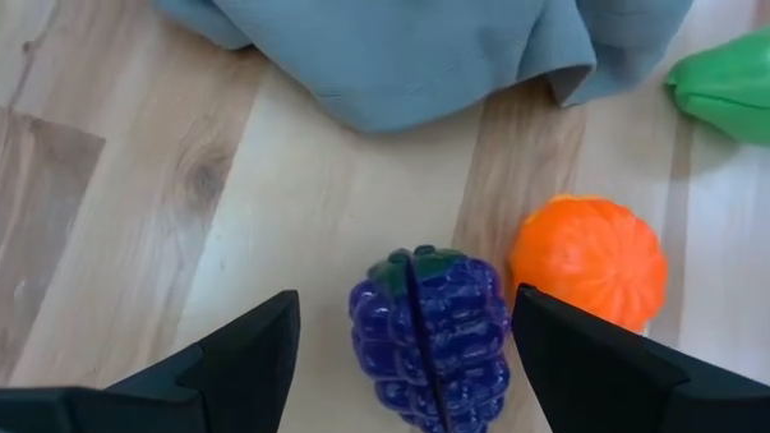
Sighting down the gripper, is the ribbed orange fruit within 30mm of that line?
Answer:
no
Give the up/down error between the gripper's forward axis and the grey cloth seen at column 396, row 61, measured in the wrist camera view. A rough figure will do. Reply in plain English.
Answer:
Offset is 62mm up.
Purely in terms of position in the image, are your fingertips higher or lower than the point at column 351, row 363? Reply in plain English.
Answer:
The fingertips are higher in the image.
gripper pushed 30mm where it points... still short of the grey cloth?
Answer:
yes
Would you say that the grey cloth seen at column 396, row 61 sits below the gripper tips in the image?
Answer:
No.
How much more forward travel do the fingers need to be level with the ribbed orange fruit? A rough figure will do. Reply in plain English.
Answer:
Something like 25mm.
